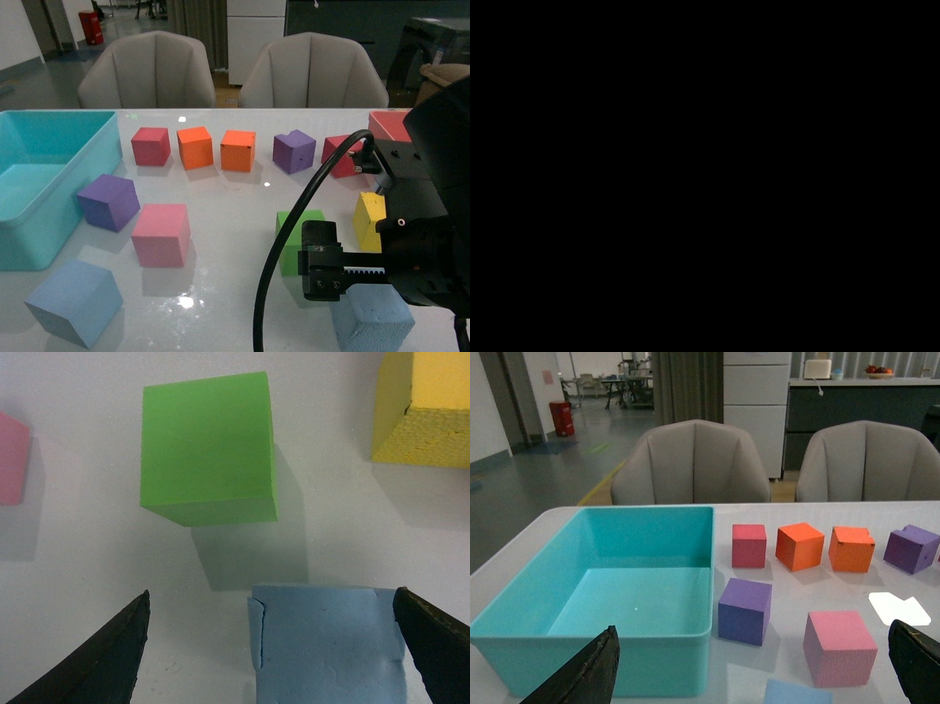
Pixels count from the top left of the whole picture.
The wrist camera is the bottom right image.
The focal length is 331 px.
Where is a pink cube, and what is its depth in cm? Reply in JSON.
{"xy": [839, 647], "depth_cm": 34.6}
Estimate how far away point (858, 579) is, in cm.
56.3
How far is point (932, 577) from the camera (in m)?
0.56
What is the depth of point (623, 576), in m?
0.58
